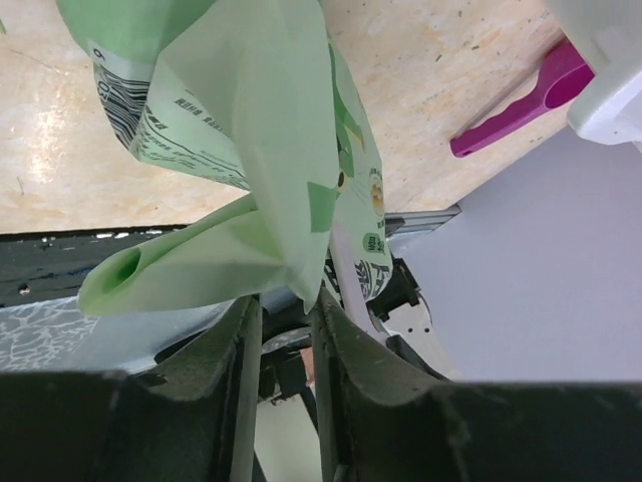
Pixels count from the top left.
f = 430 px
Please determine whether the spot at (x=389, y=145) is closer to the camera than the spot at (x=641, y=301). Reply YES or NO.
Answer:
YES
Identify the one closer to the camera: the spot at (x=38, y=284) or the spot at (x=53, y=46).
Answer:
Checking the spot at (x=38, y=284) against the spot at (x=53, y=46), the one with less depth is the spot at (x=53, y=46).
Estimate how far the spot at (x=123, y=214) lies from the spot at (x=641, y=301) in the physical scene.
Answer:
The Euclidean distance from the spot at (x=641, y=301) to the spot at (x=123, y=214) measures 80.2 cm.
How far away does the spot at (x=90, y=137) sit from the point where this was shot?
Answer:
The distance between the lens and the spot at (x=90, y=137) is 25.7 cm.
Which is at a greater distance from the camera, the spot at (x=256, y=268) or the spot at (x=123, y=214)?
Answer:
Depth comparison of the spot at (x=256, y=268) and the spot at (x=123, y=214): the farther is the spot at (x=123, y=214).
